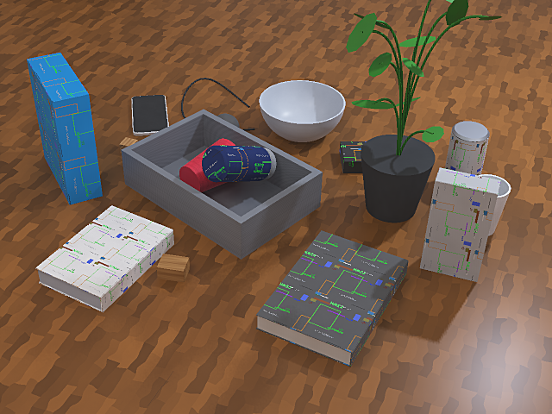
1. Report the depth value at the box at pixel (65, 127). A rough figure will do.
about 1.3 metres
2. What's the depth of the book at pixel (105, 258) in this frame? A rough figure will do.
about 1.3 metres
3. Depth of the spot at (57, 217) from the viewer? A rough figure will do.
about 1.4 metres
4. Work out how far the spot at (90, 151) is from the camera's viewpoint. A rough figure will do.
about 1.4 metres
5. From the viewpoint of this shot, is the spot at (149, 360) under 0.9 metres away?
no
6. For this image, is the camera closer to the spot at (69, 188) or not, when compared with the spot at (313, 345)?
no
